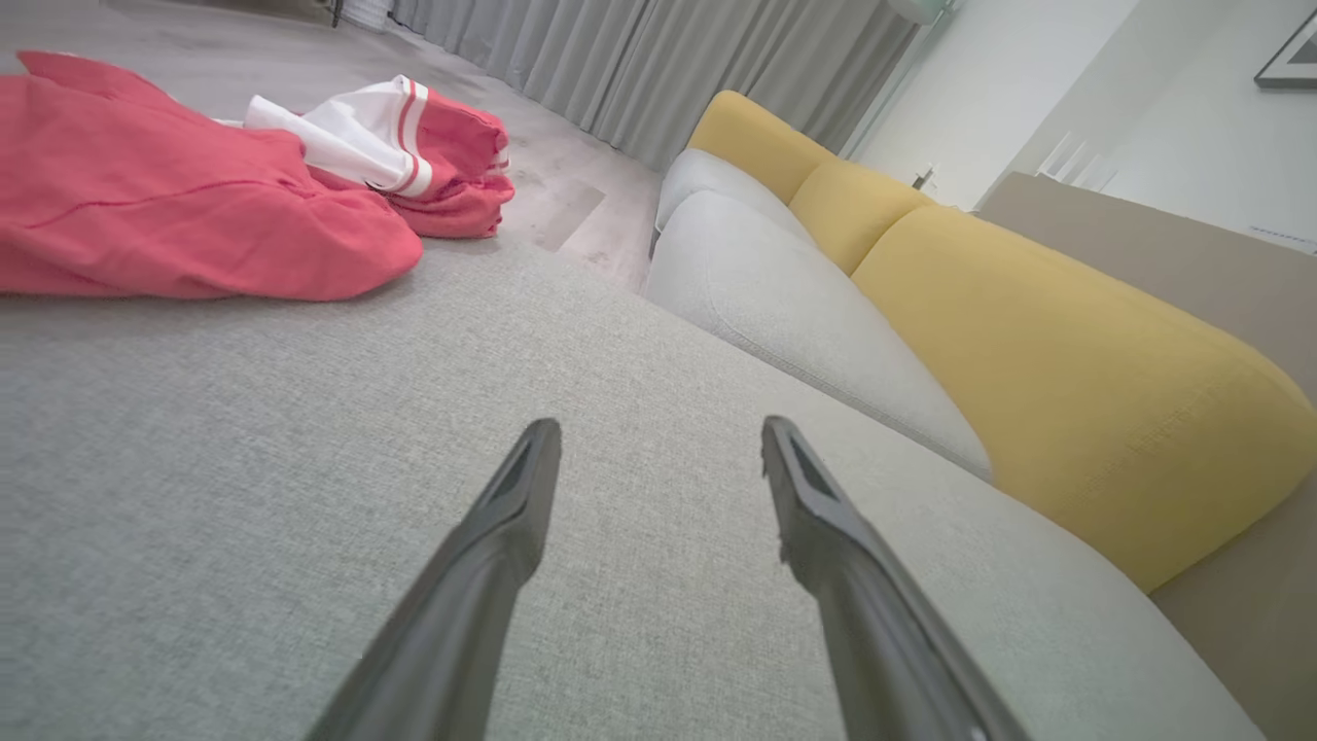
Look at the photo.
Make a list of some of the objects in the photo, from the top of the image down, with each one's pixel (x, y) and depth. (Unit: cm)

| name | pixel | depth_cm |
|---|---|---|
| gray curtain | [638, 76] | 326.1 |
| yellow sofa cushion | [733, 128] | 259.0 |
| red and white garment | [441, 163] | 33.4 |
| yellow sofa cushion | [845, 207] | 196.1 |
| yellow sofa cushion | [1142, 428] | 66.6 |
| gray sofa | [214, 509] | 15.3 |

